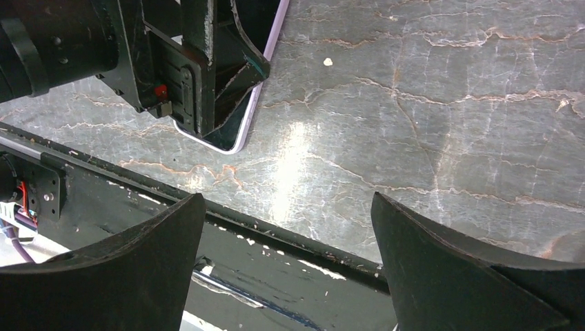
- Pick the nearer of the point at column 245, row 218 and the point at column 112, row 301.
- The point at column 112, row 301
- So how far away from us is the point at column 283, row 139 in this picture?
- 260 millimetres
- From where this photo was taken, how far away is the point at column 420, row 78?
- 215 millimetres
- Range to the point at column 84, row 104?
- 341 millimetres
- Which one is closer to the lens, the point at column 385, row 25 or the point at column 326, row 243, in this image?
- The point at column 385, row 25
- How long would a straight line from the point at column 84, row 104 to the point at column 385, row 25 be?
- 334 millimetres
